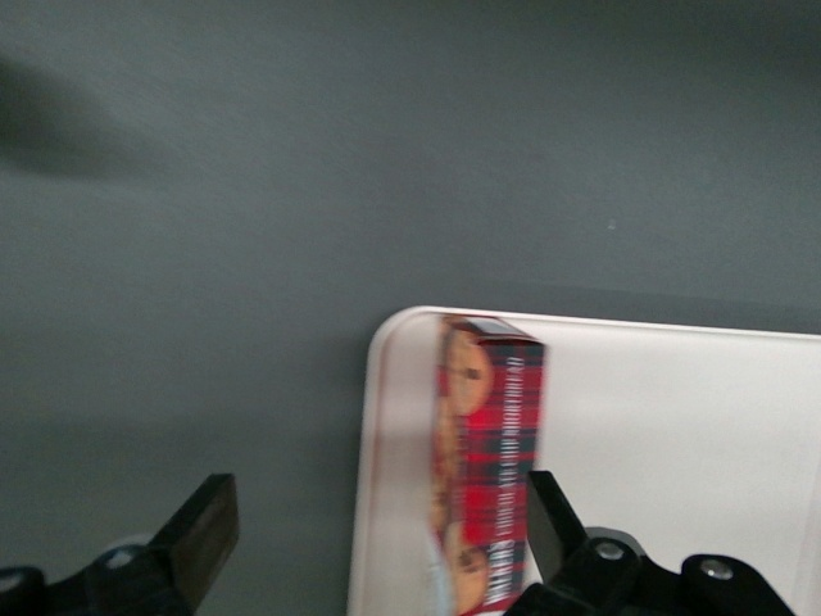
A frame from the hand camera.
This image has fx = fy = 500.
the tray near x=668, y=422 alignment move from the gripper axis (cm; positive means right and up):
18, -4
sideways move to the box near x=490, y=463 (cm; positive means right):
5
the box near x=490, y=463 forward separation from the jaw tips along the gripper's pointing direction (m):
0.05
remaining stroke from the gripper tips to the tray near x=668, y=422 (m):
0.15
